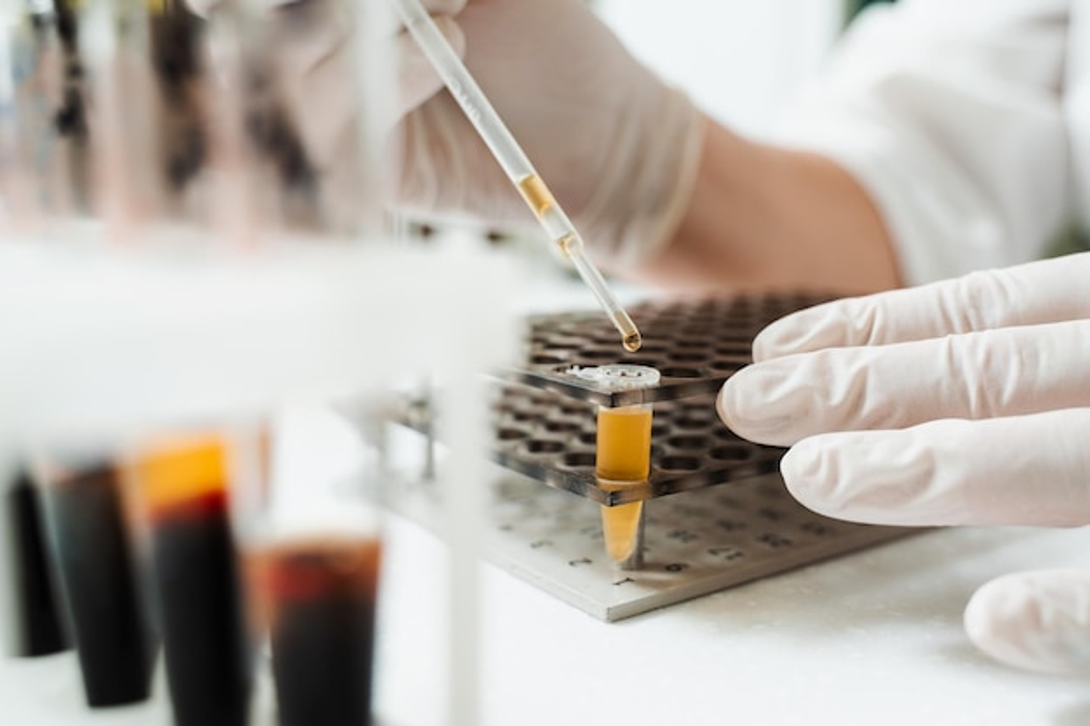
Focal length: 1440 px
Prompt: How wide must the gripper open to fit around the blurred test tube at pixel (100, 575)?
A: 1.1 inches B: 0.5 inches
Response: B

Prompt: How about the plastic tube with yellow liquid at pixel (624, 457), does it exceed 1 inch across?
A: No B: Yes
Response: A

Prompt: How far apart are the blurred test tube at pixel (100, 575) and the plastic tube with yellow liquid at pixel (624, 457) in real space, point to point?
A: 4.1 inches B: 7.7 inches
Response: A

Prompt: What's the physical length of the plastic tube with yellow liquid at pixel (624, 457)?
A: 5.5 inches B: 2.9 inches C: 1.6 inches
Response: C

